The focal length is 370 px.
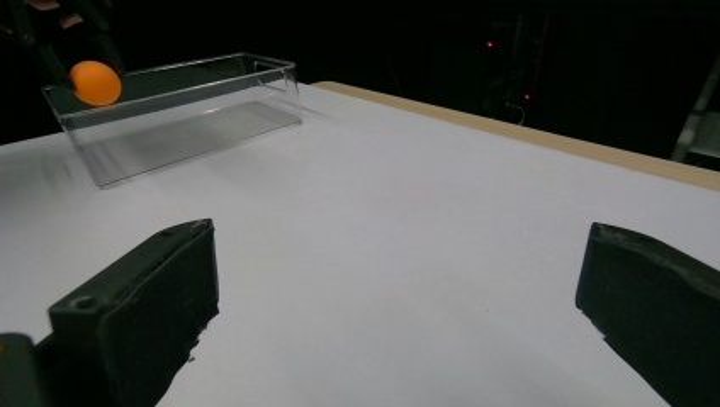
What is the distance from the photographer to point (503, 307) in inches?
8.59

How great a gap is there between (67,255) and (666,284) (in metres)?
0.363

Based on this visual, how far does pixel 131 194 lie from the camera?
367mm

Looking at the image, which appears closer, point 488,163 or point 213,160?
point 488,163

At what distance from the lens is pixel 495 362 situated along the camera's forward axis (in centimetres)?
18.9

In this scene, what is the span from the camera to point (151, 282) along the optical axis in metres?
0.062

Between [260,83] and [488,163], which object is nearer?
[488,163]

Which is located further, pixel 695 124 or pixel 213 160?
pixel 695 124

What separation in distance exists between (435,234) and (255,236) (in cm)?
14.2

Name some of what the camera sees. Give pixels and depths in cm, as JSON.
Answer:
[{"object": "ball", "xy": [95, 82], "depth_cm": 34.3}]

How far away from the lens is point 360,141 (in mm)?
447

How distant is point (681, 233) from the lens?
26.6cm

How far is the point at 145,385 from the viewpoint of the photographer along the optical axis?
0.200ft

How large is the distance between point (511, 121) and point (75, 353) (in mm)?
1911

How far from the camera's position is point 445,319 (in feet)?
0.700

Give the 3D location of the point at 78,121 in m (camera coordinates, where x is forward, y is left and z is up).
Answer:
(0.345, 0.265, 0.077)

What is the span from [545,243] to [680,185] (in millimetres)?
162

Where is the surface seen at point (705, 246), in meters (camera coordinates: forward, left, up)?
(0.252, -0.237, -0.030)
